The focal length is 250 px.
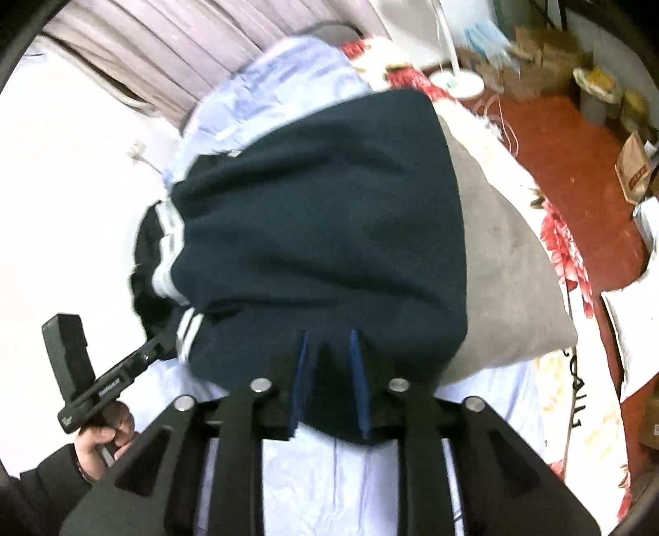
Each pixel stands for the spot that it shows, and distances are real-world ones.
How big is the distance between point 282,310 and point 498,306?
158mm

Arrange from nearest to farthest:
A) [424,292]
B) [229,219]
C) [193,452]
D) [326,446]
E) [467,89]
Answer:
1. [193,452]
2. [424,292]
3. [229,219]
4. [326,446]
5. [467,89]

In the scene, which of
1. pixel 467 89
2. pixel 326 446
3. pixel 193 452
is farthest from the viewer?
pixel 467 89

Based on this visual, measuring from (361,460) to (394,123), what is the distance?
0.368m

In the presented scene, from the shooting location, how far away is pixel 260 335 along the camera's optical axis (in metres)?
0.178

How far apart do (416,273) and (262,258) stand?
4.28 inches

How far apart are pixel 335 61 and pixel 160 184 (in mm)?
974

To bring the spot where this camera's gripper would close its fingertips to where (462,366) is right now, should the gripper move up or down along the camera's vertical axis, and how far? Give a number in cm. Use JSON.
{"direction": "down", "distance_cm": 3.5}

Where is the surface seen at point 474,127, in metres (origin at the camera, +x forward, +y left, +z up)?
(0.414, -0.310, 0.324)

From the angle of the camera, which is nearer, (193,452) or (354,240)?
(193,452)

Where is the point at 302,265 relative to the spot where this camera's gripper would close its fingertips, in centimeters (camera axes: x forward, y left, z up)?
(3.8, 2.1, 4.3)

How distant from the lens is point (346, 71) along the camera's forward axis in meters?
0.571

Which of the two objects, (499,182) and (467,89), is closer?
(499,182)

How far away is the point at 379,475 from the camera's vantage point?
0.242 metres

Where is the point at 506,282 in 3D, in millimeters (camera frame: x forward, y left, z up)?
(155, -130, -5)

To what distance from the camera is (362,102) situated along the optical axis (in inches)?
6.89

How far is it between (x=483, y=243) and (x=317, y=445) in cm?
31.8

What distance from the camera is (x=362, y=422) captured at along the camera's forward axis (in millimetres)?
68

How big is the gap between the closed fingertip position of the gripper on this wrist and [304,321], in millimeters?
42

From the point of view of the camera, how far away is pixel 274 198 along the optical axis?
0.192 meters

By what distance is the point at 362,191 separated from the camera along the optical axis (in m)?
0.159

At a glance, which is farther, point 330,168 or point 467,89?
point 467,89

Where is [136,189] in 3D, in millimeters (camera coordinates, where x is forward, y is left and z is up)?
(842, 899, 395)

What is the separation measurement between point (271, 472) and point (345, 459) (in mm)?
138

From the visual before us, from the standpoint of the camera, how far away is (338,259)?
157 millimetres

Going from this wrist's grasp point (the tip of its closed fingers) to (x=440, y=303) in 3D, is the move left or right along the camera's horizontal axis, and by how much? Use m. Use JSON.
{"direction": "right", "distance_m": 0.066}

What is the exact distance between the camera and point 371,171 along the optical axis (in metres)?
0.162
